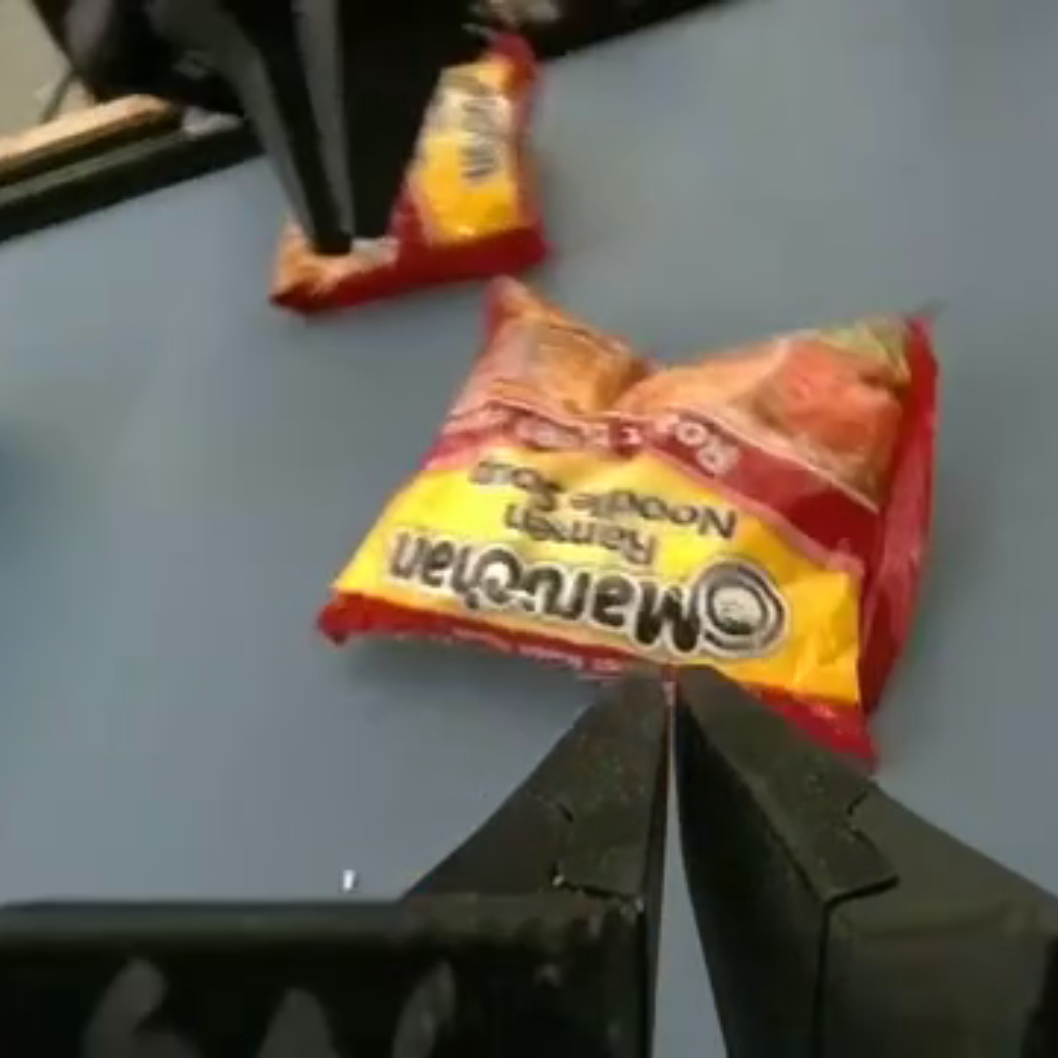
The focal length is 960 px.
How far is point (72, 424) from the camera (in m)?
0.367
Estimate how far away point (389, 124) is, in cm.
23.7
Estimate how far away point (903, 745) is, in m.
0.202
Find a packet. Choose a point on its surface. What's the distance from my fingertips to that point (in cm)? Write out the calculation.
Where the fingertips would meet: at (669, 704), depth ≈ 11.0 cm
Packet: at (648, 515), depth ≈ 21.5 cm
Ahead = object depth - fingertip depth = 21.5 - 11.0 = 10.5 cm
Right of the fingertips ≈ 0.5 cm
Down from the fingertips ≈ -2.4 cm
Total distance = sqrt(ahead^2 + right^2 + down^2) = sqrt(10.5^2 + 0.5^2 + (-2.4)^2) = 10.8 cm
